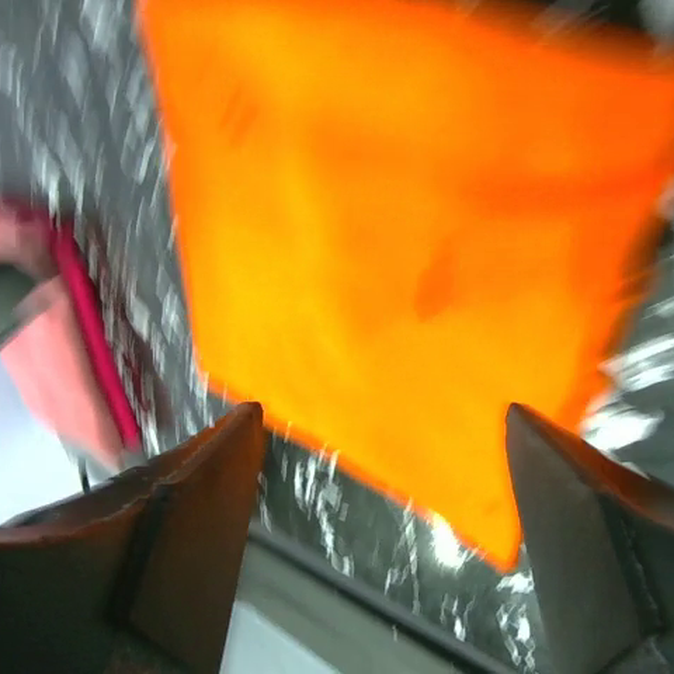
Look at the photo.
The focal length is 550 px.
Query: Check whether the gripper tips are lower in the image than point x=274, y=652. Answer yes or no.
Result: No
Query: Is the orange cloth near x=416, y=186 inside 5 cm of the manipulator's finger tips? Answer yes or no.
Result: No
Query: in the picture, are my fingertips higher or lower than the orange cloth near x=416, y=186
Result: Lower
